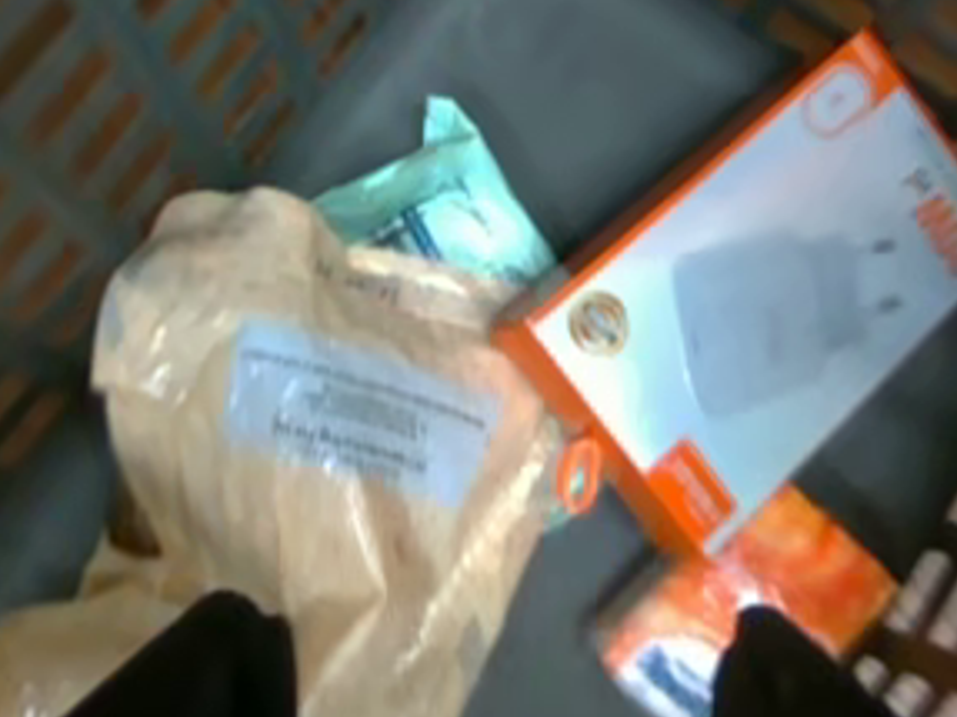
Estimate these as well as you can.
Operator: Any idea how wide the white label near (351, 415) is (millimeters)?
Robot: Something like 31 mm.
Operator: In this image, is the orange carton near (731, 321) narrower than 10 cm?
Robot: Yep
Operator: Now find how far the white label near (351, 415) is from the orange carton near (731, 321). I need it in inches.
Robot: That's roughly 4.0 in.
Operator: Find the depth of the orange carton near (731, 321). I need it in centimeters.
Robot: Approximately 28.5 cm.
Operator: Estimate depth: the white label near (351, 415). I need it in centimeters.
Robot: Estimated at 27.9 cm.
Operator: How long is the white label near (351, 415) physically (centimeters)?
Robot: That's around 6.7 cm.
